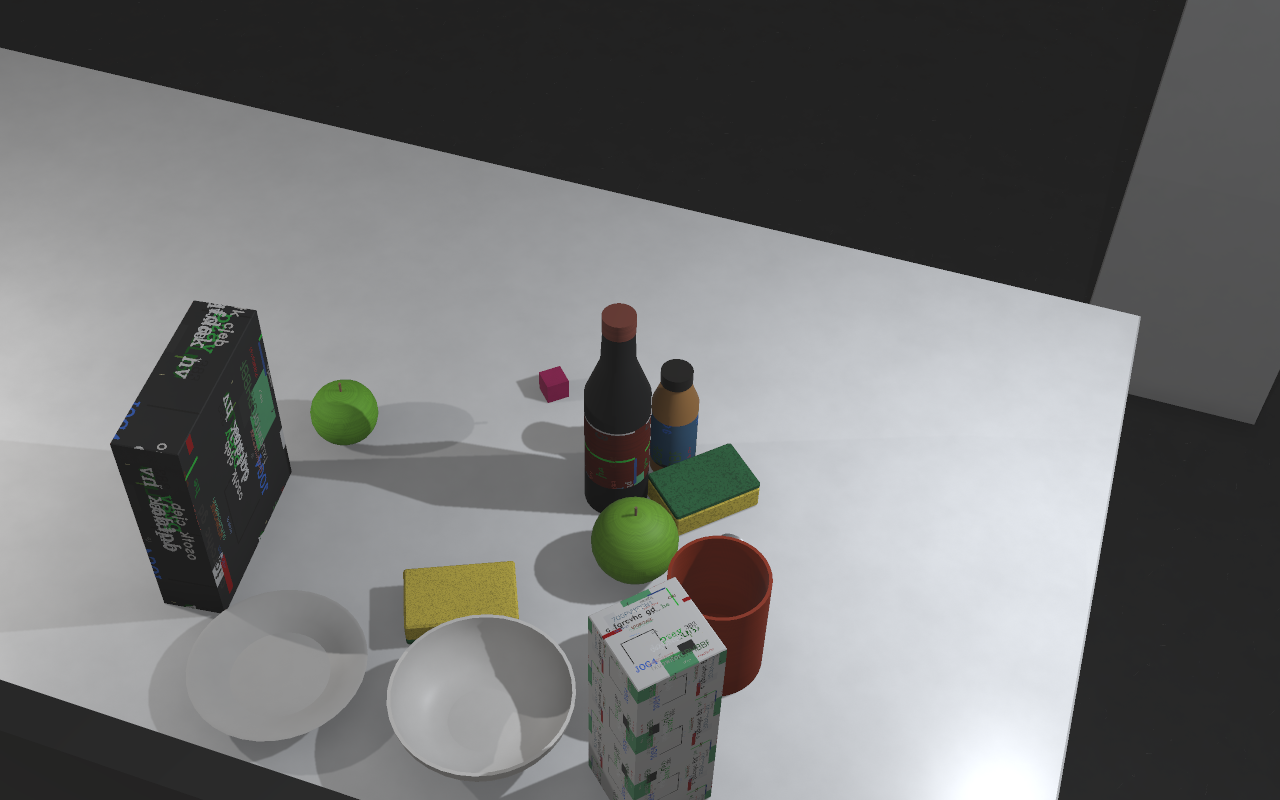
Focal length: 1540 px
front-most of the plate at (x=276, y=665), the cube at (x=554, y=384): the plate
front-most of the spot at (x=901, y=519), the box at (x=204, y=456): the box at (x=204, y=456)
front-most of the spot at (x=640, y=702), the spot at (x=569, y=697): the spot at (x=640, y=702)
